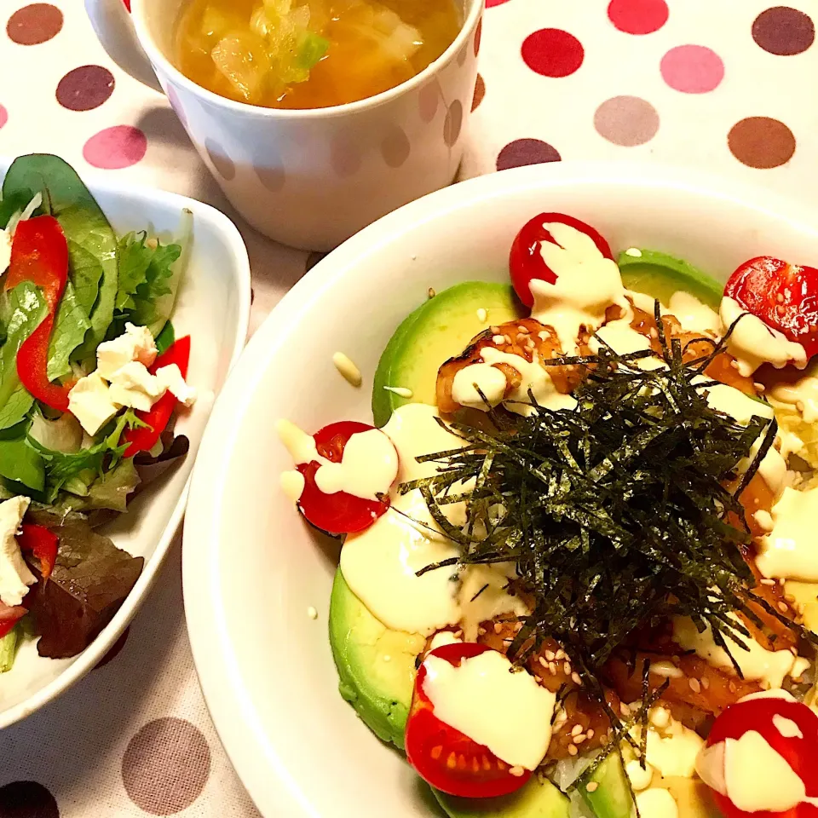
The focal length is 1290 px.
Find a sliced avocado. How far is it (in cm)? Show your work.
Position in the image: (372, 663)
Edge pixels: (338, 571), (401, 748)
Apparent span = sqrt((401 - 338)**2 + (748 - 571)**2) = 188 px
True span ~ 4.0 cm
Depth = focal length * true span / apparent span = 1290 * 4.0 / 188 = 27.4 cm
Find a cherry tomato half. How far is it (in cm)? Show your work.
Position in the image: (453, 745)
Edge pixels: (421, 665), (477, 797)
Apparent span = sqrt((477 - 421)**2 + (797 - 665)**2) = 143 px
True span ~ 2.9 cm
Depth = focal length * true span / apparent span = 1290 * 2.9 / 143 = 26.2 cm
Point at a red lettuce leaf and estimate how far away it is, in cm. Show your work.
Position in the image: (80, 590)
Edge pixels: (49, 656), (104, 537)
Apparent span = sqrt((104 - 49)**2 + (656 - 537)**2) = 131 px
True span ~ 3.1 cm
Depth = focal length * true span / apparent span = 1290 * 3.1 / 131 = 30.5 cm
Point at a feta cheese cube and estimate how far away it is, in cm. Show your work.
Position in the image: (92, 403)
Edge pixels: (87, 375), (96, 432)
Apparent span = sqrt((96 - 87)**2 + (432 - 375)**2) = 58 px
True span ~ 1.5 cm
Depth = focal length * true span / apparent span = 1290 * 1.5 / 58 = 33.4 cm
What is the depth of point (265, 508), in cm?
28.4
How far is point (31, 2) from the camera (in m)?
0.427
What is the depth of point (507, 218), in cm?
31.0
